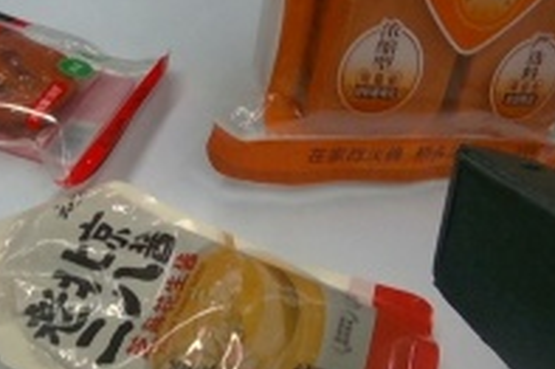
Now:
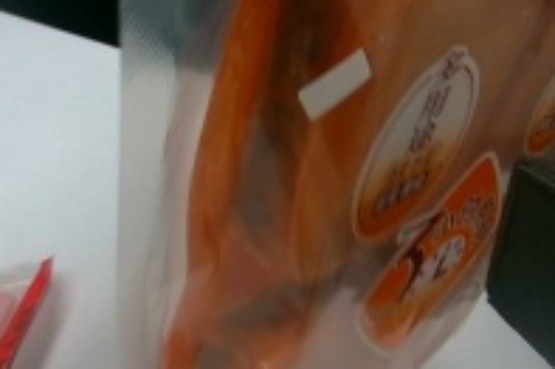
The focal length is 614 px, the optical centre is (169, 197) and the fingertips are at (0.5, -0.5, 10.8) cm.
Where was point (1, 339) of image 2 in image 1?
[124, 105]
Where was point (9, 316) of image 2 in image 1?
[130, 93]
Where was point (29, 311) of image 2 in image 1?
[147, 89]
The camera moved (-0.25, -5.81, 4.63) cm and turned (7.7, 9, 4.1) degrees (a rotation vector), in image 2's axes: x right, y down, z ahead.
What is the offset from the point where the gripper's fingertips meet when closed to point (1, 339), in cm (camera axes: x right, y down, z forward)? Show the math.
In image 1: (124, 105)
Lens distortion: small
With the camera's turn undone = (124, 105) rotated by (-7.7, -9, -4.1) degrees = (22, 194)
Parallax in y = 194 - 339 = -145 px
Pixels from centre = 194 - 197 = -3 px
Depth = (focal length * move down - pixels from centre * move ahead) / parallax = (614 * (-5.81) - (-3) * 4.63) / (-145) = (-3567.34 - (-13.89)) / (-145) = -3553.45 / (-145) = 24.5 cm
Right of the camera = (x - centre x) * depth / focal length = (1 - 169) * 24.5 / 614 = -6.7 cm
Down from the camera = (y - centre y) * depth / focal length = (339 - 197) * 24.5 / 614 = 5.7 cm
Offset = (right, down, depth) - fingertips = (-6.7, 5.7, 24.5) - (0.5, -0.5, 10.8) = (-7.2, 6.2, 13.7) cm
Would closing now pinch that exact spot? no
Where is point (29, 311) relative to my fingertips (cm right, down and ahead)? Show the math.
In image 1: (147, 89)
Lens distortion: small
With the camera's turn undone = (147, 89) rotated by (-7.7, -9, -4.1) degrees = (45, 177)
Parallax in y = 177 - 311 = -134 px
Pixels from centre = 177 - 197 = -20 px
Depth = (focal length * move down - pixels from centre * move ahead) / parallax = (614 * (-5.81) - (-20) * 4.63) / (-134) = (-3567.34 - (-92.6)) / (-134) = -3474.74 / (-134) = 25.9 cm
Right of the camera = (x - centre x) * depth / focal length = (29 - 169) * 25.9 / 614 = -5.9 cm
Down from the camera = (y - centre y) * depth / focal length = (311 - 197) * 25.9 / 614 = 4.8 cm
Offset = (right, down, depth) - fingertips = (-5.9, 4.8, 25.9) - (0.5, -0.5, 10.8) = (-6.4, 5.3, 15.1) cm
Would closing now pinch that exact spot? no
